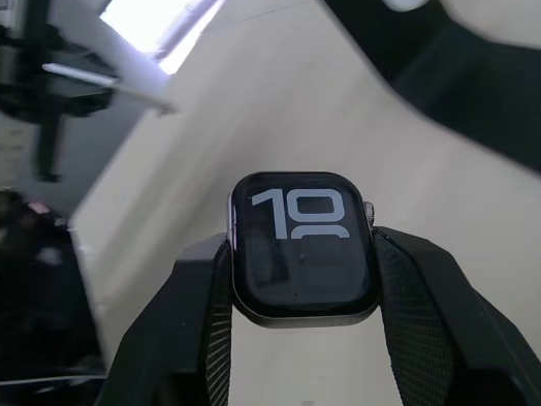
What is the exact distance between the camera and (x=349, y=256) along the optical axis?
0.305 ft

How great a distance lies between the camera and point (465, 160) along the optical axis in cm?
20.2

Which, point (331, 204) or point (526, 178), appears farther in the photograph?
point (526, 178)

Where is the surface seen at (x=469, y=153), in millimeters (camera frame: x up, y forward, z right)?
(24, 203, 98)

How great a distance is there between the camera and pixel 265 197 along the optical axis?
10.0cm

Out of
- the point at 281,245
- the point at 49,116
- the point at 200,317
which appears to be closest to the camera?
the point at 200,317

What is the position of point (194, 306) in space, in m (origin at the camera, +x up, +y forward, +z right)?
(-0.017, 0.068, -0.013)

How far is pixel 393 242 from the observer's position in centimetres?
8.7

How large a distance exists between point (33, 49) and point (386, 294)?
0.200 meters

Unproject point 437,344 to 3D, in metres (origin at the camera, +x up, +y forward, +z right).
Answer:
(-0.022, 0.064, 0.026)

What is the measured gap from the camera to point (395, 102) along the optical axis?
26.1cm

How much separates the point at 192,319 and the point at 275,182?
46 mm

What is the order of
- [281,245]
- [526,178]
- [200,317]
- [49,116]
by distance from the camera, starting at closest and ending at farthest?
[200,317], [281,245], [526,178], [49,116]

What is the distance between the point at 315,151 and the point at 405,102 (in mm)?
75

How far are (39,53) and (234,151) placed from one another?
21.1 cm

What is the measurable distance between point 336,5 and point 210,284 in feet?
0.568

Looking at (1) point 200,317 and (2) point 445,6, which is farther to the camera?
(2) point 445,6

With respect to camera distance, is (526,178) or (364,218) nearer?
(364,218)

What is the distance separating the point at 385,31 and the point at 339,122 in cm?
8.4

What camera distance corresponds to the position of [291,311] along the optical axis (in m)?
0.086

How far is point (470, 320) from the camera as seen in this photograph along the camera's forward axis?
2.47 inches

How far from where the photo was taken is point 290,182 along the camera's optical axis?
0.103 metres

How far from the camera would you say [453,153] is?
8.24 inches
